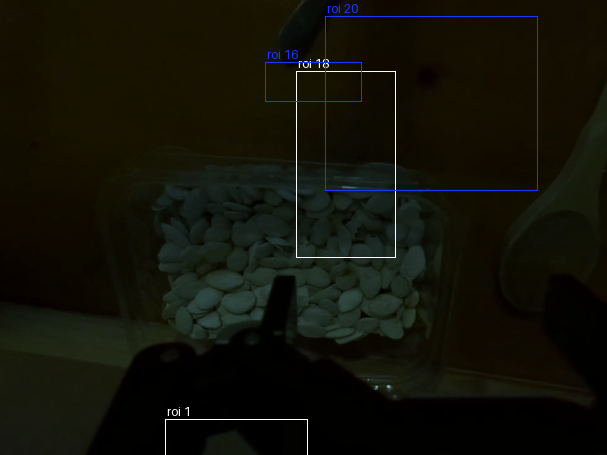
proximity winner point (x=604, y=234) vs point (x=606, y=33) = point (x=606, y=33)
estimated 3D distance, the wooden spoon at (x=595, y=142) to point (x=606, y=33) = 0.055m
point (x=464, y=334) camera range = 0.315m
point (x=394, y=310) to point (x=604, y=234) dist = 0.134m
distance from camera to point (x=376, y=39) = 0.241m
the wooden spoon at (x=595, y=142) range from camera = 0.241m
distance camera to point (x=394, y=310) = 0.272m
